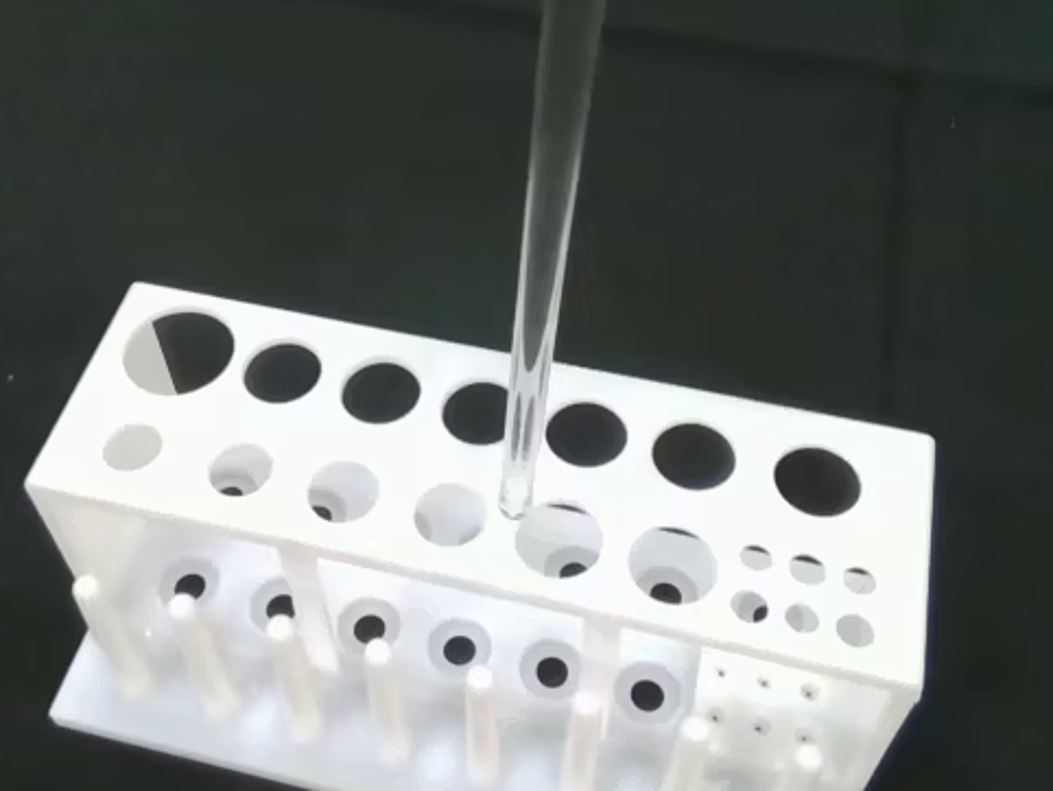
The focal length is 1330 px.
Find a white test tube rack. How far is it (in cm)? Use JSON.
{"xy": [697, 626], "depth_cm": 32.4}
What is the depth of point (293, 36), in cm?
60.0
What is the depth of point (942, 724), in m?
0.40
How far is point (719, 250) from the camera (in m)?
0.52
